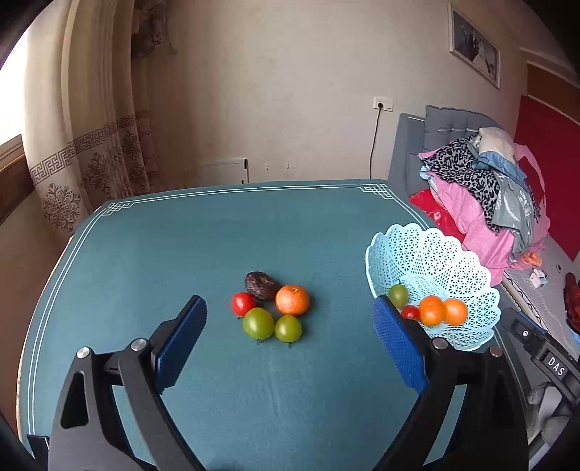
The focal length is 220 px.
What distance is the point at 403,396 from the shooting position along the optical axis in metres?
0.174

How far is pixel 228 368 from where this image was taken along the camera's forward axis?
0.203m

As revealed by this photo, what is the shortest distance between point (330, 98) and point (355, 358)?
1.470m

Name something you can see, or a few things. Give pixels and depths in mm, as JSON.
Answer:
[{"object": "teal table", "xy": [218, 232], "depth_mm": 370}, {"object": "light blue lattice basket", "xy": [435, 254], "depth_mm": 310}, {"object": "red tomato", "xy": [243, 303], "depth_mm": 242}, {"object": "dark wrinkled fruit", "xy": [261, 284], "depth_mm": 263}]

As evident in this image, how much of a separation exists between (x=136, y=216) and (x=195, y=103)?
3.398ft

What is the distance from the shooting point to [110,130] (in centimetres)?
58.2

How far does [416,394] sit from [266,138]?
1430mm

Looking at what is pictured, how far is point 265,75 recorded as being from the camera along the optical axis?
106.6cm

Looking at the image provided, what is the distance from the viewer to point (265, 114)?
121.8cm

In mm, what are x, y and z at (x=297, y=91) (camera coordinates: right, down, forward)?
(59, -908, 1164)

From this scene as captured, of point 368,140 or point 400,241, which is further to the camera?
point 368,140

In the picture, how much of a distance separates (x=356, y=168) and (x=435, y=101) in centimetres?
98.4

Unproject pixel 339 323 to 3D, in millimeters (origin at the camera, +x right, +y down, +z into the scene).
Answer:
(63, 104, 254)

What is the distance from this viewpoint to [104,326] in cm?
20.4

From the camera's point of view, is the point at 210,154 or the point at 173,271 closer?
the point at 173,271

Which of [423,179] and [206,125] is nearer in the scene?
[206,125]

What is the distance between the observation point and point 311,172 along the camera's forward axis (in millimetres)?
1534

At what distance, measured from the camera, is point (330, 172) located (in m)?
1.563
